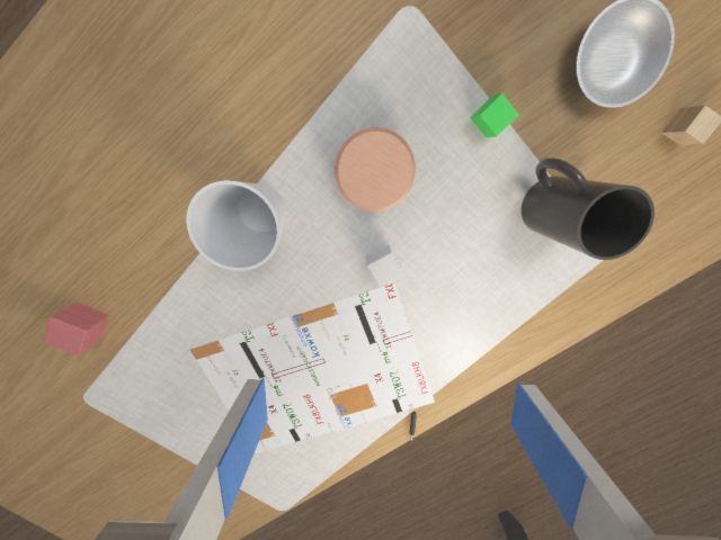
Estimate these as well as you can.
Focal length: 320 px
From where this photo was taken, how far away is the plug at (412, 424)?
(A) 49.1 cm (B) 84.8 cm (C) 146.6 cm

(A)

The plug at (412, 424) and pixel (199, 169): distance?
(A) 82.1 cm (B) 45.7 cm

(B)

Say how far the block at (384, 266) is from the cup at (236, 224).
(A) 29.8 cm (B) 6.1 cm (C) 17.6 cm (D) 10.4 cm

(C)

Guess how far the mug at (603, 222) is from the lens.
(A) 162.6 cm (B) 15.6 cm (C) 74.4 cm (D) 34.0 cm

(D)

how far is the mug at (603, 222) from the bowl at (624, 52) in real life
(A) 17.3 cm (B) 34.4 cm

(A)

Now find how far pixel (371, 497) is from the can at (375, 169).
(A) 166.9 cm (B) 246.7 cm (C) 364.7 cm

(A)

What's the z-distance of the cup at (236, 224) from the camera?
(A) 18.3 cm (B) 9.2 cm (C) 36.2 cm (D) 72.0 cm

(C)

